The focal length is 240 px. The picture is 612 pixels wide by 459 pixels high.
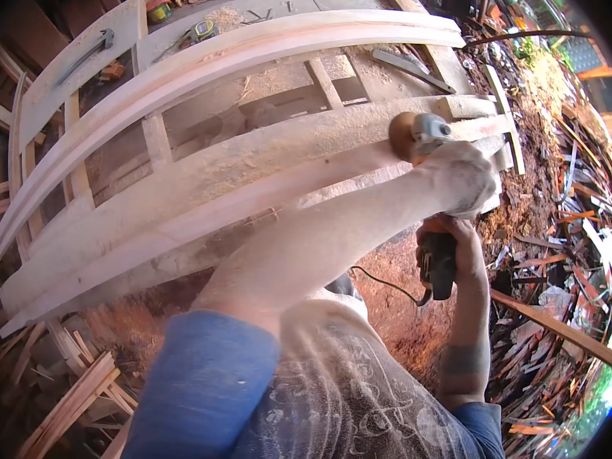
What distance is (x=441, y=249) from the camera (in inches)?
11.45

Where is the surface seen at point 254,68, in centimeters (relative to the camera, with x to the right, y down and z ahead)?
(-11.1, -36.8, 43.3)

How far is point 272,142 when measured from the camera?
0.418 metres

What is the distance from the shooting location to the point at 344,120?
0.432 meters

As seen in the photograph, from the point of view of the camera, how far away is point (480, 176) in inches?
8.70

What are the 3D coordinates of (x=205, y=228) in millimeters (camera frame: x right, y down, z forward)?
(-141, -2, 311)

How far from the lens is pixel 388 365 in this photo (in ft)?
0.795

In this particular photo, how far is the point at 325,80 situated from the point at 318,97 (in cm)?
23.8

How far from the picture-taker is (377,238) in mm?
211

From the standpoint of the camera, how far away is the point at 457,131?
374 mm

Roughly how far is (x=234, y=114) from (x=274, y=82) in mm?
629

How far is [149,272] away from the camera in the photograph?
1.333ft

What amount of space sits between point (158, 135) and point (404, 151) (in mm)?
514

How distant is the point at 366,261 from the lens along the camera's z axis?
4.545 feet

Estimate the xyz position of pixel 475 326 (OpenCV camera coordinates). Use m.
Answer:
(0.262, 0.145, 0.267)

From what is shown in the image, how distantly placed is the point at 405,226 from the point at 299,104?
2.164ft
